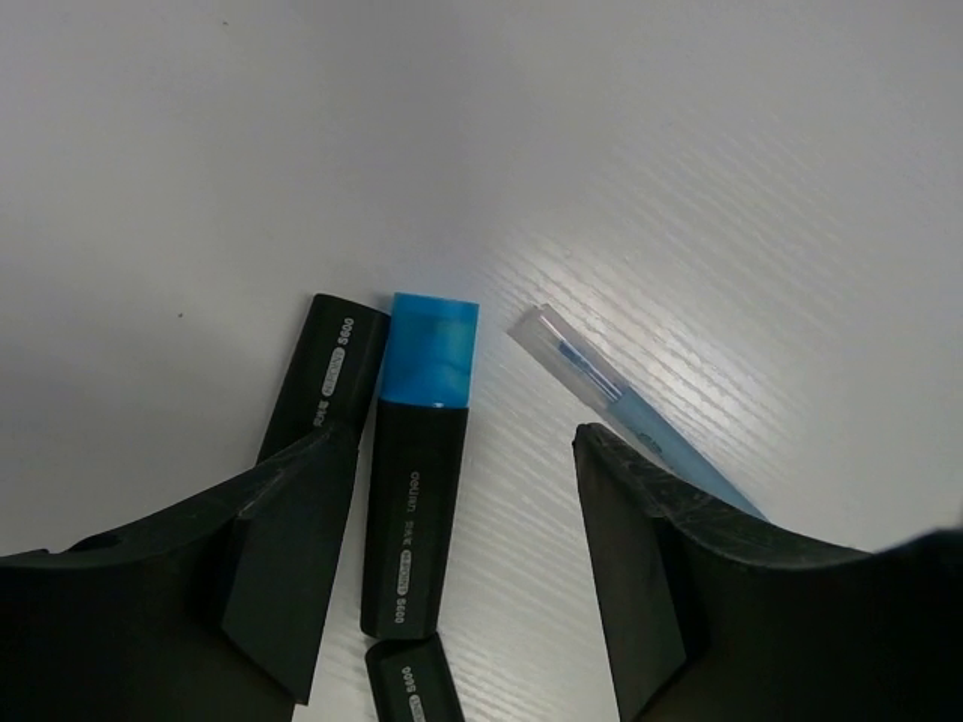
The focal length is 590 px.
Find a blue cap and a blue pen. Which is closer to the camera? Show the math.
Blue cap: at (429, 352), depth: about 17.1 cm
Blue pen: at (543, 331), depth: about 19.2 cm
Compare the depths: 17.1 < 19.2
Closer to the camera: blue cap
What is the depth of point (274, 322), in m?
0.18
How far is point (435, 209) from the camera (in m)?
0.18
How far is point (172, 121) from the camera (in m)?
0.17
